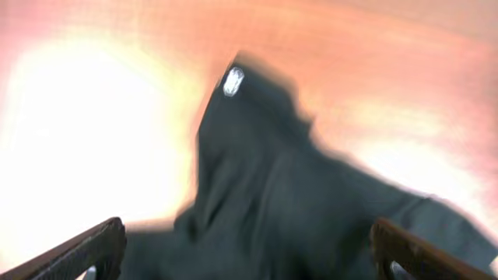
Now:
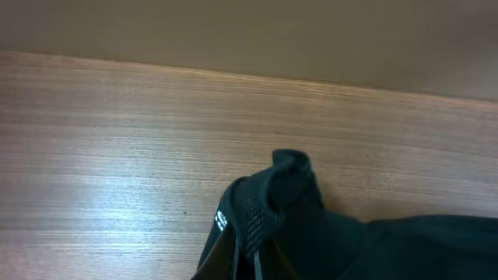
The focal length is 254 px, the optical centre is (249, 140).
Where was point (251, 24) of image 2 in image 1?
out of view
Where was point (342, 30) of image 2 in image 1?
out of view
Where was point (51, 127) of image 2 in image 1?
out of view
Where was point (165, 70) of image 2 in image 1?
out of view
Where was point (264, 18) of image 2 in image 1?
out of view
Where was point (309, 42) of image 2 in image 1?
out of view
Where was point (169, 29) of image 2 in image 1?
out of view
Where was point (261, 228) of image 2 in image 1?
on the gripper
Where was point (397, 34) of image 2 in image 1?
out of view
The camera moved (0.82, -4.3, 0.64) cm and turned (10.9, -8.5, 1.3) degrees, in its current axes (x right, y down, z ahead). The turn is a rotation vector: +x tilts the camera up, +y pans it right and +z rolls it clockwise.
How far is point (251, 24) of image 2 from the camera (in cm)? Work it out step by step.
In image 1: out of view, so can't triangulate
Depth ≈ 30.0 cm
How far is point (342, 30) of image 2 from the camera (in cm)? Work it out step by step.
In image 1: out of view, so can't triangulate
Depth ≈ 29.7 cm
